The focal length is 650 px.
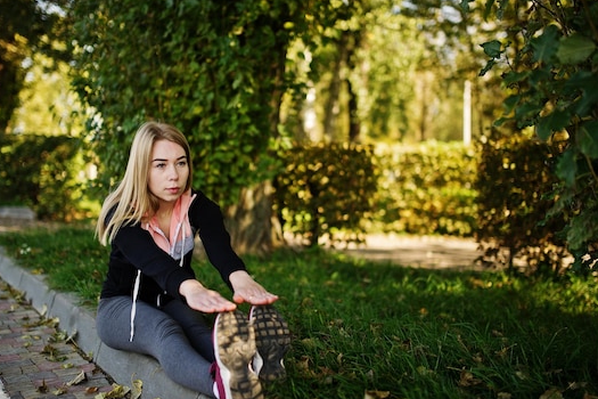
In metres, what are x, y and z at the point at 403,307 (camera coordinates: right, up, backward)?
(0.82, -0.84, -5.07)

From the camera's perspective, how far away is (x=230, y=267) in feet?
11.1

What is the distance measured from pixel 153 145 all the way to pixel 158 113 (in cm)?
314

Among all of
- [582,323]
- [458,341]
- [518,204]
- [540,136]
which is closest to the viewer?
[540,136]

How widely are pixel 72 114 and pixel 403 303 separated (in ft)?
14.3

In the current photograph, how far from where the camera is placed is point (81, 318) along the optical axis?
4568 millimetres

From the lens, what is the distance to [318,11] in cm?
710

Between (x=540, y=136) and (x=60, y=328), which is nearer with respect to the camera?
(x=540, y=136)

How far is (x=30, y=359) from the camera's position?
418cm

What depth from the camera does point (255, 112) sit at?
705 centimetres

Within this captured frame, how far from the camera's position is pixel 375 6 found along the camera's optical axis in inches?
754

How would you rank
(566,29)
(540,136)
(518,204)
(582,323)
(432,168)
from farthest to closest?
1. (432,168)
2. (518,204)
3. (582,323)
4. (566,29)
5. (540,136)

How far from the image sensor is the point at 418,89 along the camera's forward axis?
3774 centimetres

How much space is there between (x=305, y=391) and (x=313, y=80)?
4.83m

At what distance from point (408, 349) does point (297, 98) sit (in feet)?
15.8

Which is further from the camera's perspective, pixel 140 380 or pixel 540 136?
pixel 140 380

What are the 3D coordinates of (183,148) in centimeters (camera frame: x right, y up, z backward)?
(-66, 29, -372)

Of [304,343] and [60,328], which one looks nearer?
[304,343]

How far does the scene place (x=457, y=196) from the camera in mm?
12461

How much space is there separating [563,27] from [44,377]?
3398 millimetres

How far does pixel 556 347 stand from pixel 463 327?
749mm

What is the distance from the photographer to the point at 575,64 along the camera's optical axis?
262 centimetres

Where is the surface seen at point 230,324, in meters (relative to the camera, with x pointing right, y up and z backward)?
(-0.29, -0.52, -2.70)
